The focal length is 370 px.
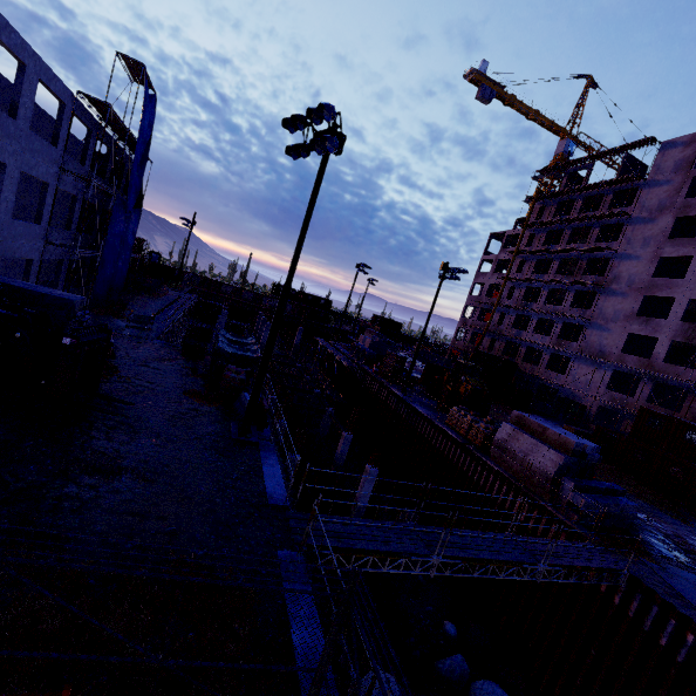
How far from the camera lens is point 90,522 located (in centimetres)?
762

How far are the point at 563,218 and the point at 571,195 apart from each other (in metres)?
4.80

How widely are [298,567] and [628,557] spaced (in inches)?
534

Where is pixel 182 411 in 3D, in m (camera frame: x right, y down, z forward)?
(-6.42, 2.47, 14.40)

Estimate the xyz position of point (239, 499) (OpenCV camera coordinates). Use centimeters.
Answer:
(-294, 410, 1010)

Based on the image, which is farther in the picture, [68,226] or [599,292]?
[599,292]

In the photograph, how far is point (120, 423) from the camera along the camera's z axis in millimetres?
12117

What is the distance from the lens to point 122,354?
18.7 meters

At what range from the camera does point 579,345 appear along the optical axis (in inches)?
1705

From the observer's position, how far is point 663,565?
14.5 m

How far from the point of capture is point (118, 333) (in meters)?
22.2

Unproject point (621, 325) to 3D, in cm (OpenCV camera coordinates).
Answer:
(2868, -240, 3977)

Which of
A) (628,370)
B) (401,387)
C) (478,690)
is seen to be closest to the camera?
(478,690)

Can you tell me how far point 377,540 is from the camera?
33.4ft

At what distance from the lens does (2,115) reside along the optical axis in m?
14.5

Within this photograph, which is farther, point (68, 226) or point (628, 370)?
point (628, 370)

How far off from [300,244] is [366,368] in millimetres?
26869

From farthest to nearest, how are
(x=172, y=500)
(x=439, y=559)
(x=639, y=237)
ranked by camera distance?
(x=639, y=237), (x=439, y=559), (x=172, y=500)

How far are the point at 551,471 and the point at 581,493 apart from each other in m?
1.86

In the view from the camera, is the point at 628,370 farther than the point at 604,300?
No

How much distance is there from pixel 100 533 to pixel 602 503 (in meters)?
18.3

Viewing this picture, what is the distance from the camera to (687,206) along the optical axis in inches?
1453

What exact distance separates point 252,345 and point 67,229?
13765mm
